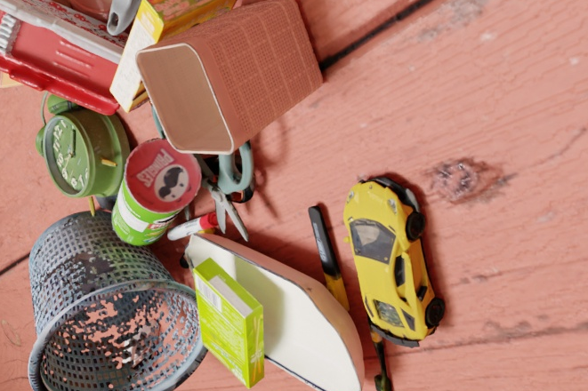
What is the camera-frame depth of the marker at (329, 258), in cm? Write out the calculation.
Opposite edges: (315, 205), (340, 304)
Real span parallel to the image plane ~ 9.6 cm
Apparent span = sqrt((340 - 315)**2 + (304 - 205)**2) = 102 px
Focal length ~ 820 px
Depth = focal length * real span / apparent span = 820 * 9.6 / 102 = 77.2 cm
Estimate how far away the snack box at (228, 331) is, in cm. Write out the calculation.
Opposite edges: (208, 258), (250, 387)
Real span parallel to the image plane ~ 15.0 cm
Apparent span = sqrt((250 - 208)**2 + (387 - 258)**2) = 136 px
Depth = focal length * real span / apparent span = 820 * 15.0 / 136 = 90.4 cm
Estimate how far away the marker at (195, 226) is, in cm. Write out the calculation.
Opposite edges: (166, 234), (217, 224)
Real span parallel to the image plane ~ 5.8 cm
Apparent span = sqrt((217 - 166)**2 + (234 - 224)**2) = 52 px
Depth = focal length * real span / apparent span = 820 * 5.8 / 52 = 91.5 cm
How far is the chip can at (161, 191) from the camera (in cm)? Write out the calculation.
Opposite edges: (177, 151), (121, 240)
Real span parallel to the image plane ~ 11.2 cm
Apparent span = sqrt((177 - 121)**2 + (240 - 151)**2) = 105 px
Depth = focal length * real span / apparent span = 820 * 11.2 / 105 = 87.5 cm
